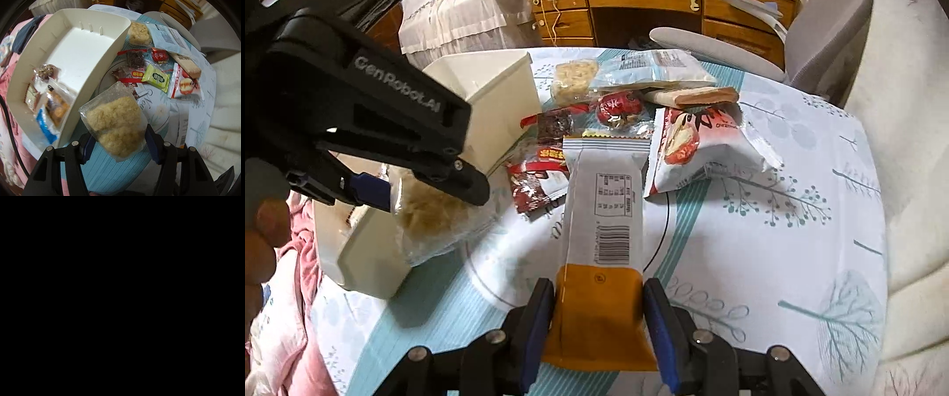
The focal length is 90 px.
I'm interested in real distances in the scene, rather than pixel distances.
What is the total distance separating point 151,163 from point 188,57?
0.316m

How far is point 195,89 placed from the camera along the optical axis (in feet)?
0.540

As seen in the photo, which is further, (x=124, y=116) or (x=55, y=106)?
(x=55, y=106)

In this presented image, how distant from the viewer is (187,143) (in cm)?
22.7

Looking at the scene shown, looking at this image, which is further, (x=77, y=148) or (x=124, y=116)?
(x=124, y=116)

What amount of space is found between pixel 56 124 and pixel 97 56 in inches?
7.31

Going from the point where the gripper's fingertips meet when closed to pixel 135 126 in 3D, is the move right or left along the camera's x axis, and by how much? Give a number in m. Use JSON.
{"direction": "right", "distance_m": 0.018}

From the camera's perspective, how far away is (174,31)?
0.199m

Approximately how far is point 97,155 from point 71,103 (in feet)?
0.473

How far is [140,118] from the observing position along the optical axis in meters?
0.104

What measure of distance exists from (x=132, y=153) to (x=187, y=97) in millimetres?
241

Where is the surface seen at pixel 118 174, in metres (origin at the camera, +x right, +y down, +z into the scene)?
(-0.005, 0.206, 0.209)

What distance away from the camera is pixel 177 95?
197 millimetres

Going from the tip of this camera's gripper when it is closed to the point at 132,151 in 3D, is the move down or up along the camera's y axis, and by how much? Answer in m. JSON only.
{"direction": "down", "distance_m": 0.027}

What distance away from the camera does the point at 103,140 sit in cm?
9.7

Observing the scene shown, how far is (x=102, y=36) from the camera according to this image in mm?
211

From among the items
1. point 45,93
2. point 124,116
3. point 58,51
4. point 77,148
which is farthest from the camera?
point 58,51

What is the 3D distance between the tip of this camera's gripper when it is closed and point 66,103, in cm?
12.0

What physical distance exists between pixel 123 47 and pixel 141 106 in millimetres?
159

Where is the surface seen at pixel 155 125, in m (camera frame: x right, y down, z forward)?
(0.089, 0.059, 0.219)

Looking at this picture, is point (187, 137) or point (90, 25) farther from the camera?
point (187, 137)

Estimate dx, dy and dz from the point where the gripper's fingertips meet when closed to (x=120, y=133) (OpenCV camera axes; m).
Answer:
(0.001, -0.001, -0.032)

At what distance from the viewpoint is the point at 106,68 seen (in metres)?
0.187

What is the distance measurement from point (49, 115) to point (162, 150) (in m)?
0.206

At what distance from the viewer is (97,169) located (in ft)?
0.672

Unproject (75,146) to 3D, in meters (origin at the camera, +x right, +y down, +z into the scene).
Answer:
(-0.041, 0.040, 0.070)

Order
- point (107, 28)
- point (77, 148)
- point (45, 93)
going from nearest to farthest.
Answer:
1. point (77, 148)
2. point (45, 93)
3. point (107, 28)
